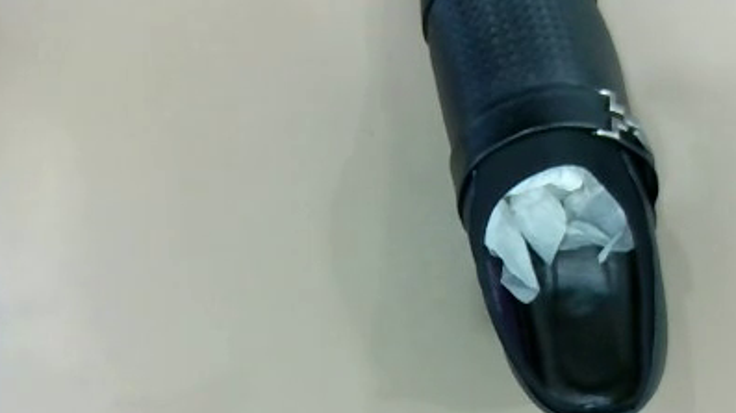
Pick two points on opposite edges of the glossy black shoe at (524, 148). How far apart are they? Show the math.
True size ~ 7.7 cm
Opposite edges: (452, 163), (637, 126)
Size in the image = sqrt((637 - 452)**2 + (163 - 126)**2) = 189 px
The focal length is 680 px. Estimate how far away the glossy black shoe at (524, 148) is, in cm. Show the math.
Distance from the camera = focal length * true size / size in the image = 680 * 7.7 / 189 = 27.7 cm
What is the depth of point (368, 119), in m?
0.349
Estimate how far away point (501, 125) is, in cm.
25.7
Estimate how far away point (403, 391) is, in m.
0.368
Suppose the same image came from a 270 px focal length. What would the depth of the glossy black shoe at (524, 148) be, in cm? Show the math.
Distance from the camera = focal length * true size / size in the image = 270 * 7.7 / 189 = 11.0 cm
